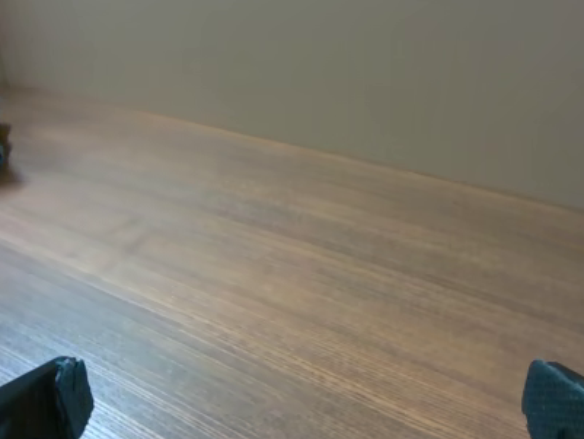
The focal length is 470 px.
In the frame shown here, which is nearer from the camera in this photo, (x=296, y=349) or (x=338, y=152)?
(x=296, y=349)

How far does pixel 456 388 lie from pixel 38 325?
30.4 cm

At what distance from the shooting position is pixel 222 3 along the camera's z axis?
0.65 m

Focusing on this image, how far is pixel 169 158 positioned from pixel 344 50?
0.27 m

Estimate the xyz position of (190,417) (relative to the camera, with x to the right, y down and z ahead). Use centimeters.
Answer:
(-6.2, 12.0, 29.2)

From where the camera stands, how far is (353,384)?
318mm

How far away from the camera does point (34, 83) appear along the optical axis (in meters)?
0.92

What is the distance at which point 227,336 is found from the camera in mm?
353

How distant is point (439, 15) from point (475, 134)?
0.479 ft

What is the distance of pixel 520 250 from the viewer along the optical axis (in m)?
0.47

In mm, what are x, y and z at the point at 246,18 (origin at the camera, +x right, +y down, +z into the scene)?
(-61, -275, 640)

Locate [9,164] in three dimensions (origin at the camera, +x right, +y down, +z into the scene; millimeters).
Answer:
(-358, -71, 606)

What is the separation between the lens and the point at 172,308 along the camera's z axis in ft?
1.24

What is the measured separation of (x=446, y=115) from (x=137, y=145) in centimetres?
42.2

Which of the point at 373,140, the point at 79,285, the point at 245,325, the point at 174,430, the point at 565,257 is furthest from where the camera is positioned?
the point at 373,140

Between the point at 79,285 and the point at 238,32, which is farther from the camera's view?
the point at 238,32

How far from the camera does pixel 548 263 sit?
448mm

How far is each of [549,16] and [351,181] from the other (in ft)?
0.91

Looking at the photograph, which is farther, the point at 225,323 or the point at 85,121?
the point at 85,121

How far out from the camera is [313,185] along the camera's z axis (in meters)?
0.58

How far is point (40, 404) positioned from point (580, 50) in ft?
1.84

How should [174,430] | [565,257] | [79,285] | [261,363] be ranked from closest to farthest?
[174,430] → [261,363] → [79,285] → [565,257]

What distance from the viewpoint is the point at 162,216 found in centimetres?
50.4
